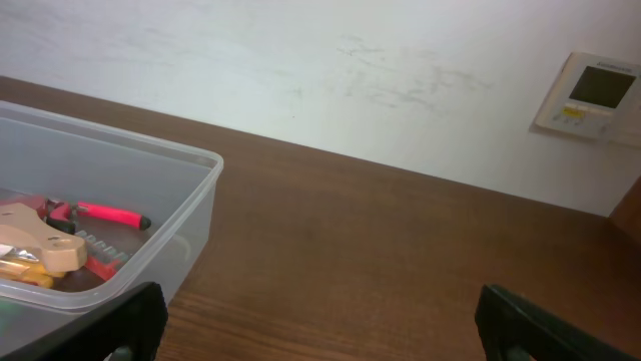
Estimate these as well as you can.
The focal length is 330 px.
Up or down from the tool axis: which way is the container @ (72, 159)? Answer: down
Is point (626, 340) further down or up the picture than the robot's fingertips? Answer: down
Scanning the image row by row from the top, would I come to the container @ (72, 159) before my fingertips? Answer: yes
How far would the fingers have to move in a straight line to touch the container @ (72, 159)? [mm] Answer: 352
